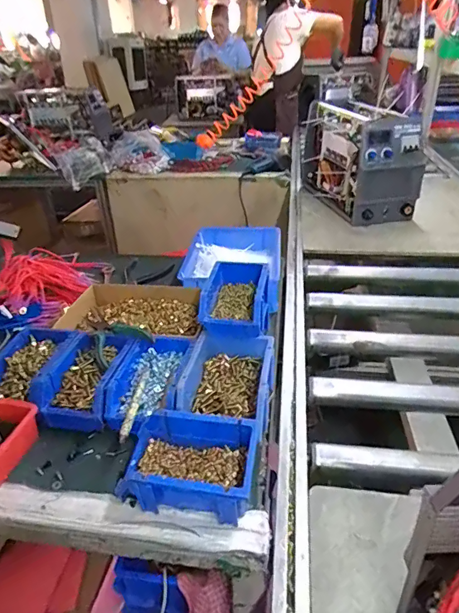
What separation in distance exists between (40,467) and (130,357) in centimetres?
19.5

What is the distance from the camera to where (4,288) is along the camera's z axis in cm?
86.4

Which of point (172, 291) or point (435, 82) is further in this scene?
point (435, 82)

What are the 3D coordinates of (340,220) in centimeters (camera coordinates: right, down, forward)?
(34.1, -26.3, 134.6)

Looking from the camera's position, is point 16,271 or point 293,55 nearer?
point 16,271

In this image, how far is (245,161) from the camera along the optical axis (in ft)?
6.093

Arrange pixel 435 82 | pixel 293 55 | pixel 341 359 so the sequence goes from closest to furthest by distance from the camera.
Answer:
pixel 341 359
pixel 435 82
pixel 293 55

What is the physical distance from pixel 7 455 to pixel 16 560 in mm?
398

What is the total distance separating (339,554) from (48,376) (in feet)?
1.504

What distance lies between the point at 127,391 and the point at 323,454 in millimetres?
306

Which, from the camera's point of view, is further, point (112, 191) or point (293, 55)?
point (293, 55)

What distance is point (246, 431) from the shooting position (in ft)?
1.791

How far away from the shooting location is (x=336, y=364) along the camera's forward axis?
3.900 ft

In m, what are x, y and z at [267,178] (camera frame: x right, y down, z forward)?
(0.154, -0.525, 1.783)

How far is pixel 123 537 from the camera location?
1.658 ft

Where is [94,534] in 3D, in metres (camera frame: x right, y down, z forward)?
(-0.157, 0.264, 0.509)

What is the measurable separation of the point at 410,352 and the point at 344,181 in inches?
29.77

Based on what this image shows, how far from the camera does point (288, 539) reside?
529 millimetres

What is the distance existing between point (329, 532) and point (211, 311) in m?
0.378

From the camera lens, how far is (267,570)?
19.29 inches

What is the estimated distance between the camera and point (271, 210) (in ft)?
5.738

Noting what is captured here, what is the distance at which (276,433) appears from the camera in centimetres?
65.1

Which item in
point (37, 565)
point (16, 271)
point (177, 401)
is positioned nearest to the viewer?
point (177, 401)
